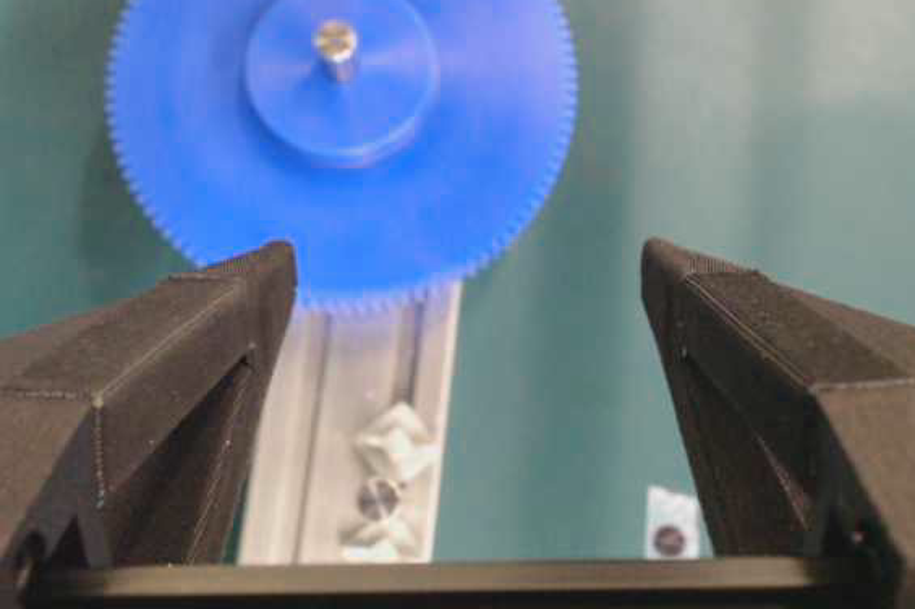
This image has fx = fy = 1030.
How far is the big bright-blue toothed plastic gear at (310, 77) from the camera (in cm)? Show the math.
Real size ≈ 15.7 cm
Opposite edges: (125, 8), (558, 170)
Size in pixels = sqrt((558 - 125)^2 + (170 - 8)^2) = 462 px
Distance from the camera = focal length * real size / size in pixels = 1030 * 15.7 / 462 = 35.0 cm
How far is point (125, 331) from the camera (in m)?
0.12
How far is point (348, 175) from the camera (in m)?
0.34
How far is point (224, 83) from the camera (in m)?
0.34
